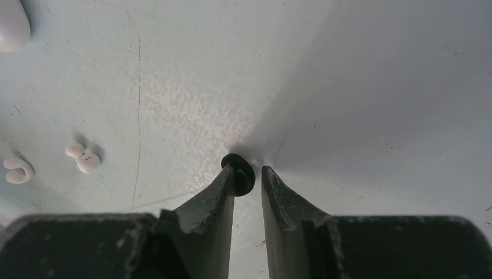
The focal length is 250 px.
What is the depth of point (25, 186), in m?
0.271
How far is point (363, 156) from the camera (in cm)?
13.2
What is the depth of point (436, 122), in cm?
11.4
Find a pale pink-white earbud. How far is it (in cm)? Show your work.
Location: (19, 175)
Edges: (16, 157), (21, 183)
Size in the image = √((21 − 16)² + (183 − 157)²) = 26 px
Physical size ≈ 2.7 cm
Depth = focal length × physical size ÷ size in the image = 250 × 2.7 ÷ 26 = 26.0 cm
